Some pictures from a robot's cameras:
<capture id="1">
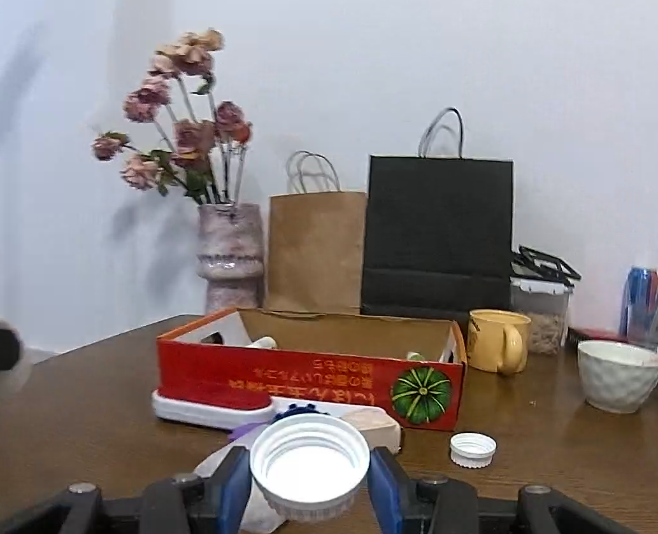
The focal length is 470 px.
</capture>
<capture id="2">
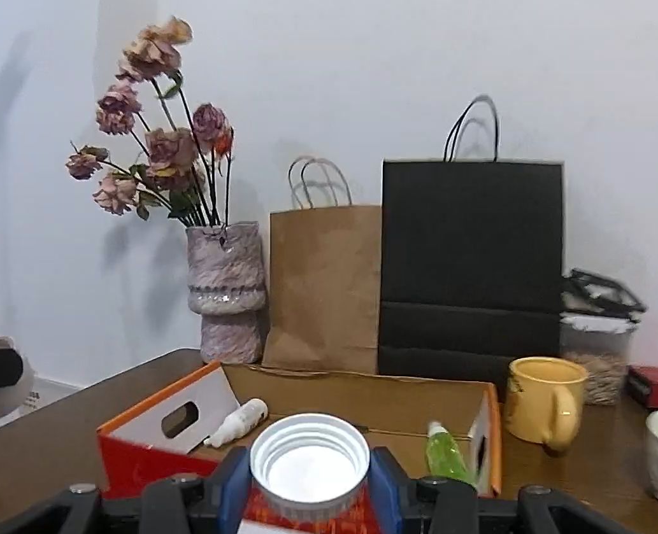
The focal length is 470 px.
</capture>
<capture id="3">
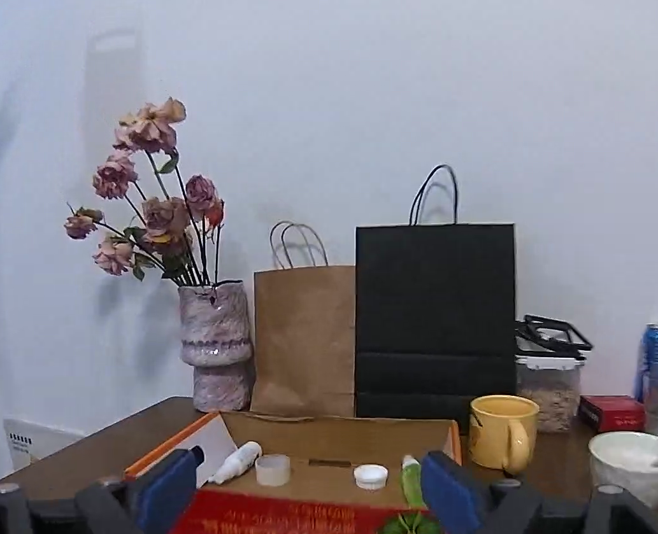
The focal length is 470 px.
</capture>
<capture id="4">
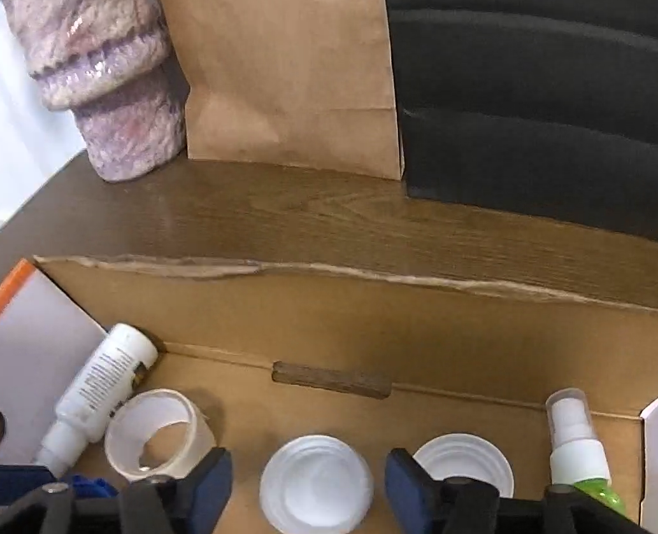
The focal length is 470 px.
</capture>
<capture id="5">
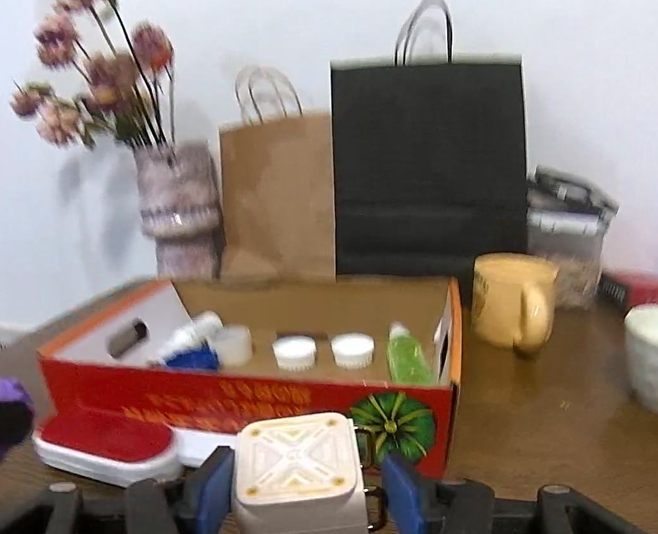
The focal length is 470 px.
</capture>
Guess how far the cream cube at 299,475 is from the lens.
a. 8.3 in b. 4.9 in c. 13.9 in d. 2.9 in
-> b.
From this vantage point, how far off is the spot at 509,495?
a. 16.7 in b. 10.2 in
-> b.
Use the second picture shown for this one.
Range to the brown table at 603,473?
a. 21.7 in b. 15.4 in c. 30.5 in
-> b.
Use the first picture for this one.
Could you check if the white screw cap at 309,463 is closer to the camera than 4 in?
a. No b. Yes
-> a.
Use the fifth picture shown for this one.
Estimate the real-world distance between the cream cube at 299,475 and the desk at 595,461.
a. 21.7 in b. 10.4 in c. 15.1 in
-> b.
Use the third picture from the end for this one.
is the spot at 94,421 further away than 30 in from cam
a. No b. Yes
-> b.
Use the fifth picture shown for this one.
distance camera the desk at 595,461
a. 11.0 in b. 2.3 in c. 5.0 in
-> a.
